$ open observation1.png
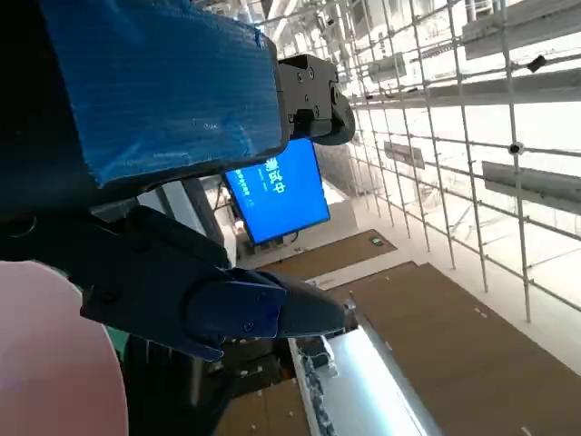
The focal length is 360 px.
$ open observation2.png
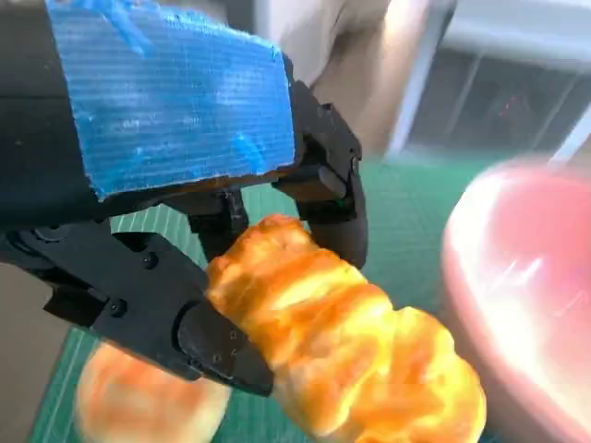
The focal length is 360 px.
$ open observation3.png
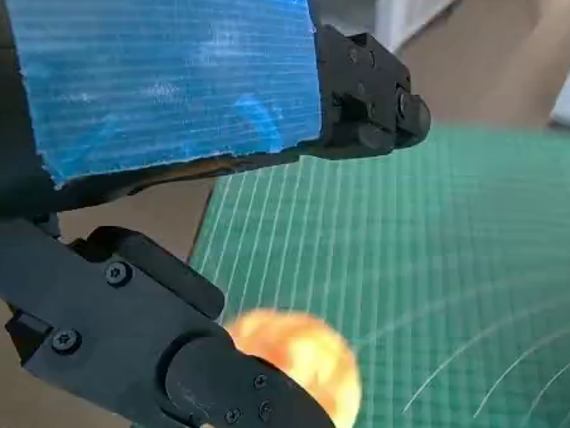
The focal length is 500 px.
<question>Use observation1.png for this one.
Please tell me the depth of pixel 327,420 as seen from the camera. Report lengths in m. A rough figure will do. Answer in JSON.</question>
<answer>{"answer_m": 2.4}</answer>
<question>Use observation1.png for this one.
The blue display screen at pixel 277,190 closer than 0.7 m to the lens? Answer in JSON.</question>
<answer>{"answer": false}</answer>
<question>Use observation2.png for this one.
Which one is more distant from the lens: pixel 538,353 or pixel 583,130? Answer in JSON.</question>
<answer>{"answer": "pixel 583,130"}</answer>
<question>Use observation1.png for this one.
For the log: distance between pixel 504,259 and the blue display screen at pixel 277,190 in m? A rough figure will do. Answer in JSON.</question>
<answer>{"answer_m": 2.7}</answer>
